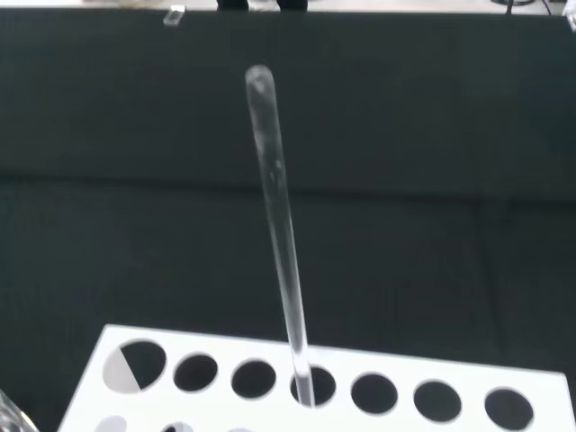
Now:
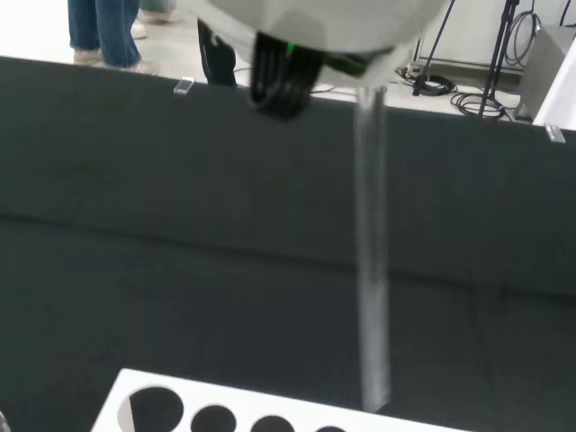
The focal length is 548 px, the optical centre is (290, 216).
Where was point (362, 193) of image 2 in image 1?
[363, 114]
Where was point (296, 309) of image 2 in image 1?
[296, 243]
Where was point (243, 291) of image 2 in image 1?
[242, 229]
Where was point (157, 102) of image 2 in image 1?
[148, 36]
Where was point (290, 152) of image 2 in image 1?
[287, 76]
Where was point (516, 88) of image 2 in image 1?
out of view
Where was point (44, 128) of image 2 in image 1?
[36, 78]
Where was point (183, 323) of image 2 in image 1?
[183, 267]
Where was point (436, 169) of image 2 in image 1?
[443, 77]
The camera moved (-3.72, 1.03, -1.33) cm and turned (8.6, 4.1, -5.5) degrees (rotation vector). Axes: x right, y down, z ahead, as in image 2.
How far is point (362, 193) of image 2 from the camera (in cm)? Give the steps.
Match in image 1: (363, 114)
Lens distortion: small
With the camera's turn undone = (363, 114) rotated by (-8.6, -4.1, 5.5) degrees = (328, 203)
Parallax in x = 328 - 362 = -34 px
Pixels from centre = 328 - 290 = 38 px
Depth = (focal length * move right - pixels from centre * move ahead) / parallax = (548 * (-3.72) - 38 * (-1.33)) / (-34) = (-2038.56 - (-50.54)) / (-34) = -1988.02 / (-34) = 58.5 cm
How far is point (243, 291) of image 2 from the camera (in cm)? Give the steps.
Match in image 1: (242, 229)
Lens distortion: small
With the camera's turn undone = (242, 229) rotated by (-8.6, -4.1, 5.5) degrees = (196, 306)
Parallax in x = 196 - 243 = -47 px
Pixels from centre = 196 - 290 = -94 px
Depth = (focal length * move right - pixels from centre * move ahead) / parallax = (548 * (-3.72) - (-94) * (-1.33)) / (-47) = (-2038.56 - 125.02) / (-47) = -2163.58 / (-47) = 46.0 cm
